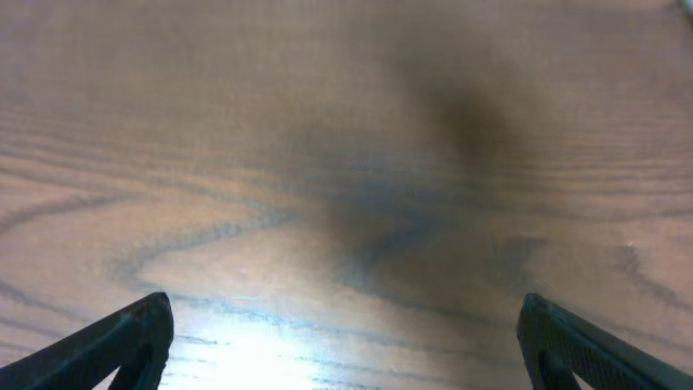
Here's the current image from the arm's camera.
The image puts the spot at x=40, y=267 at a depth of 8 inches.
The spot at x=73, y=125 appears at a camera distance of 9 inches.
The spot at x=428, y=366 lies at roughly 8 inches from the camera.
